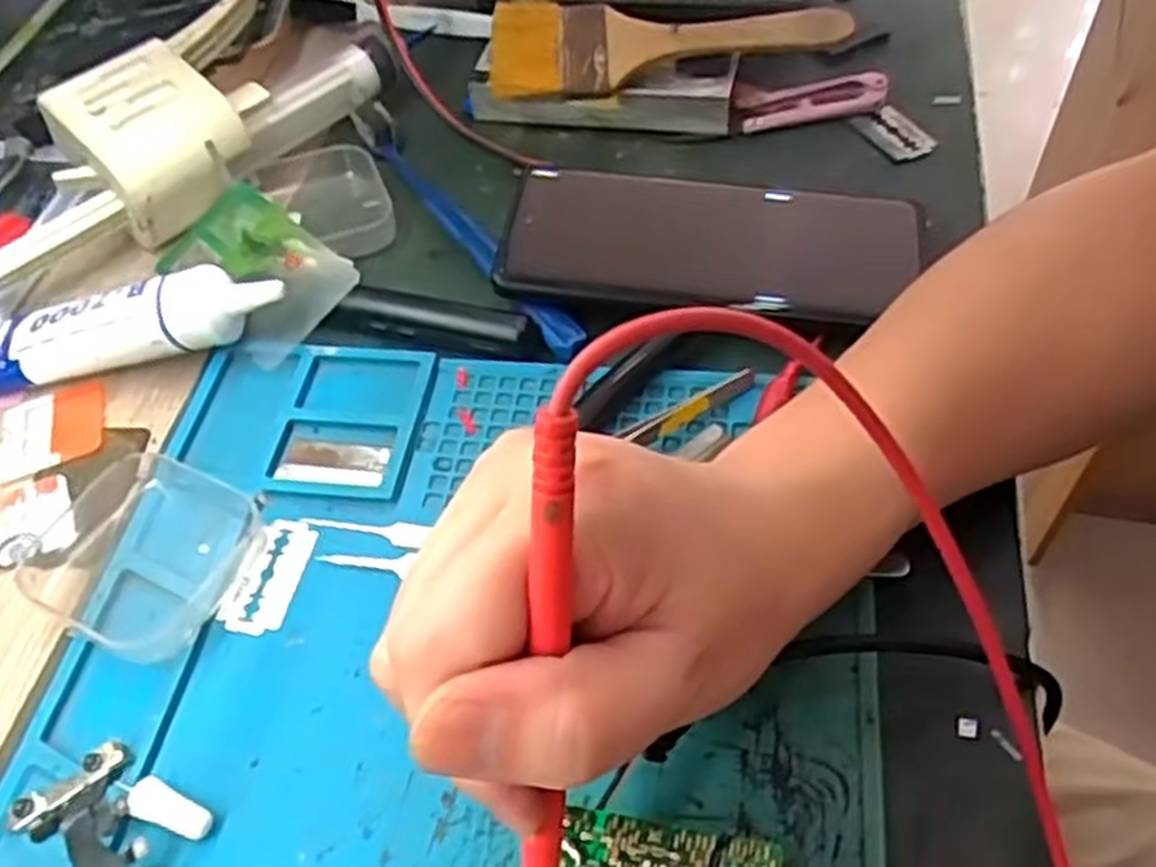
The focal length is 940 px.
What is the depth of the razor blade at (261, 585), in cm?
31.0
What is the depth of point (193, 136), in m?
0.397
